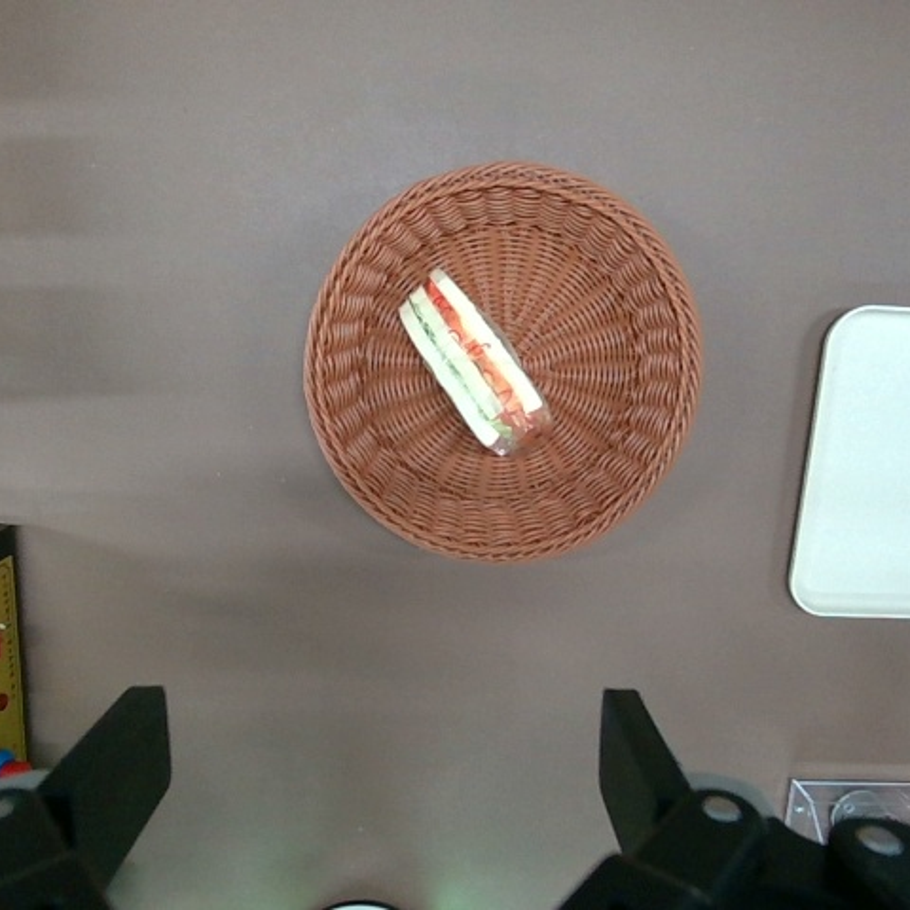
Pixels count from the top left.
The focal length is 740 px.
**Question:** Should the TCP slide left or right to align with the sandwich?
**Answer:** Right

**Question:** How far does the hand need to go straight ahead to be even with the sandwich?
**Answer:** 35.3 cm

